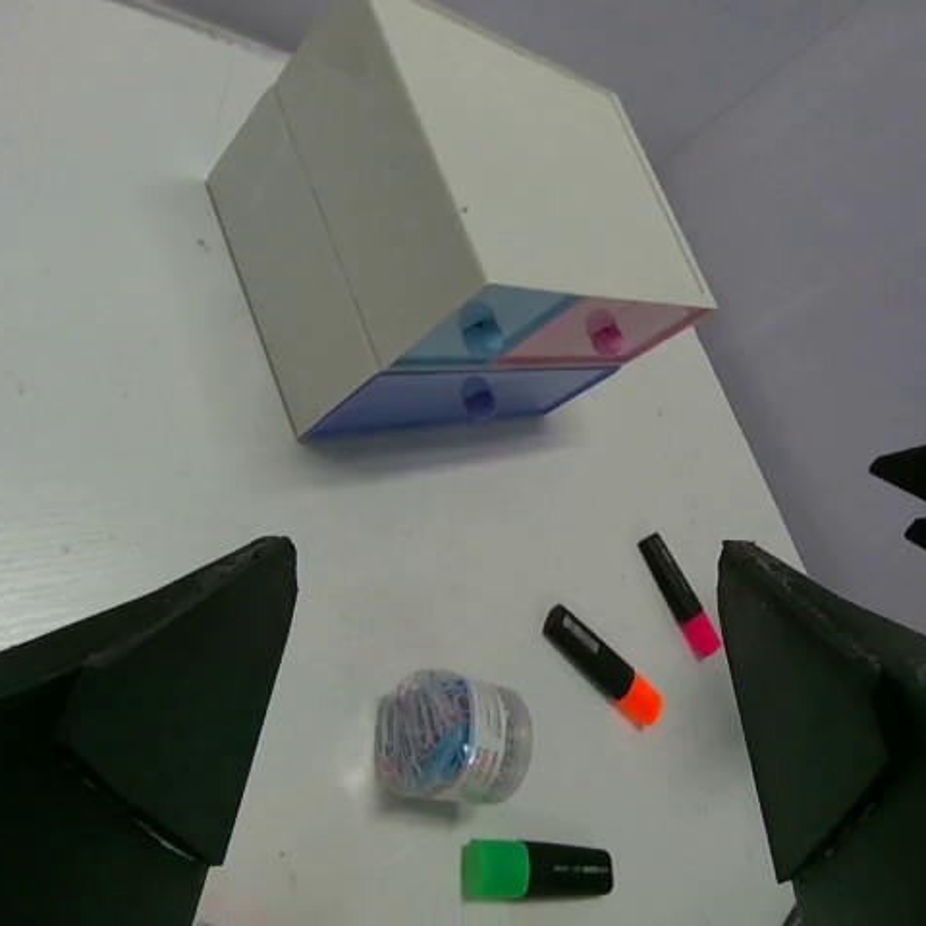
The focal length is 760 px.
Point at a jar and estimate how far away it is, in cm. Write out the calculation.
Location: (452, 734)
Edges: (375, 732), (533, 742)
Apparent span = √((533 − 375)² + (742 − 732)²) = 158 px
Actual span ≈ 7.7 cm
Depth = focal length × actual span ÷ apparent span = 760 × 7.7 ÷ 158 = 37.0 cm
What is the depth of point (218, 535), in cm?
36.2
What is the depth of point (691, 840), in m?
0.51
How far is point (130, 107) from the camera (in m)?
0.43
